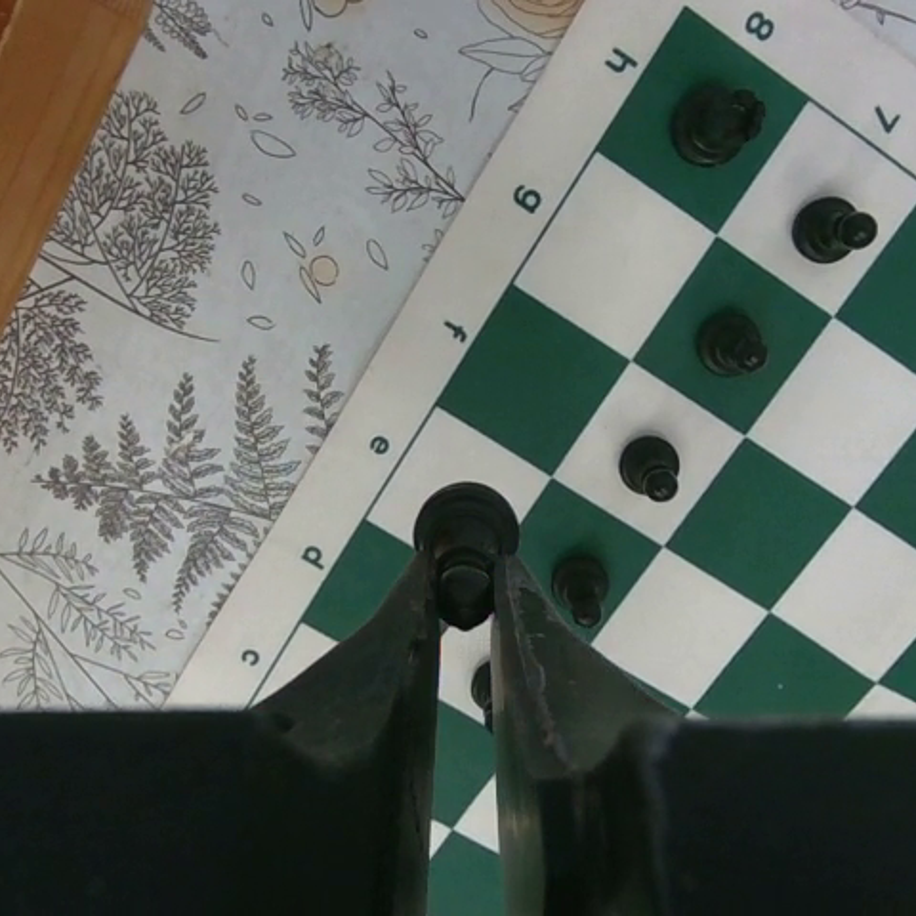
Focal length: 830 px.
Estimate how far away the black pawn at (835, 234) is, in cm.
19.8
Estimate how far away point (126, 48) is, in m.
0.192
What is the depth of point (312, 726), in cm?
7.3
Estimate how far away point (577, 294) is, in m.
0.209
